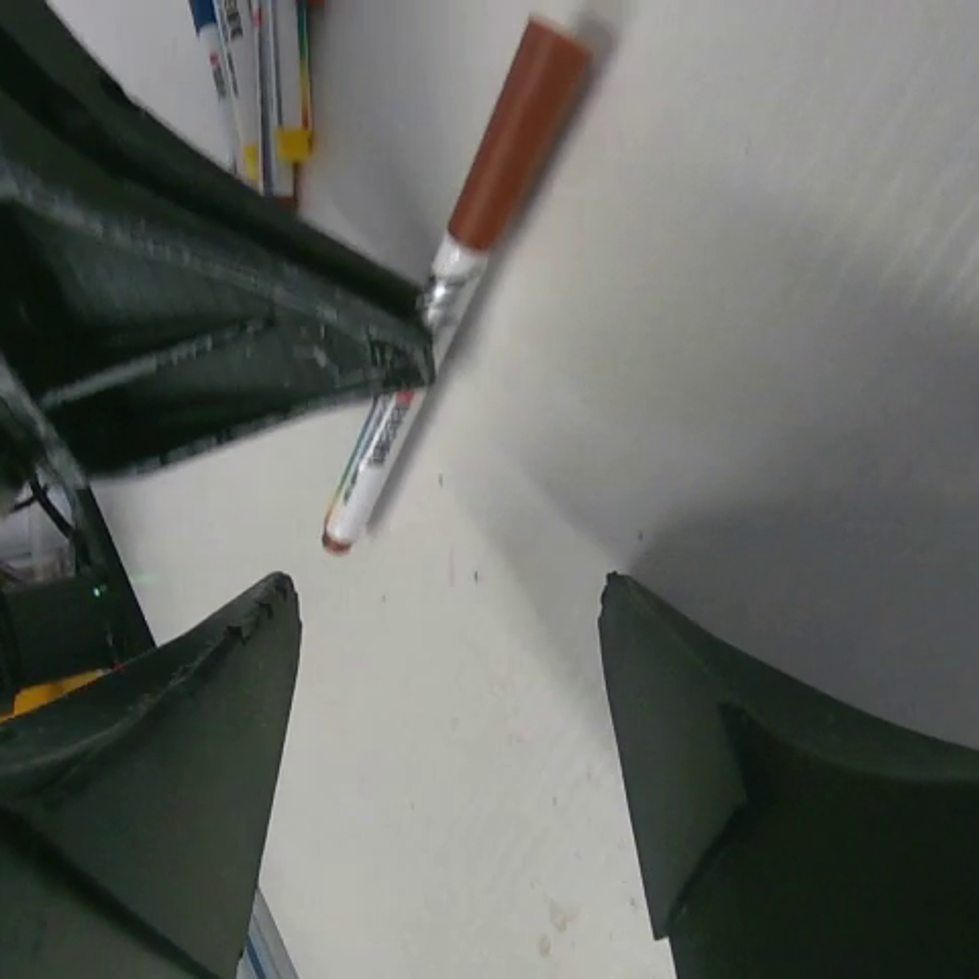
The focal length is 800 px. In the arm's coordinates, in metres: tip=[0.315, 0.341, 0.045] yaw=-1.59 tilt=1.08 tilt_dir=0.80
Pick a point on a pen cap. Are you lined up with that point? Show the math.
Pen cap: pixel (547, 72)
Going straight down, the gripper lands at: (558, 561)
Offset right in the image: about 0.008 m
Offset up in the image: about 0.089 m
Image right, in the arm's axes = (cos(yaw), sin(yaw)) = (cos(-1.59), sin(-1.59)) = (-0.019, -1.000)
Image up, in the arm's axes = (-sin(yaw), cos(yaw)) = (1.000, -0.019)
Move = offset right * image right + offset up * image up = 0.008 * (-0.019, -1.000) + 0.089 * (1.000, -0.019) = (0.089, -0.010) m
New position = tip + move = (0.315, 0.341) + (0.089, -0.010) = (0.404, 0.331) m
Distance to move = sqrt(0.089^2 + (-0.010)^2) = 0.090 m
Lined up (within 0.02 m)? 0.090 >= 0.02, so no
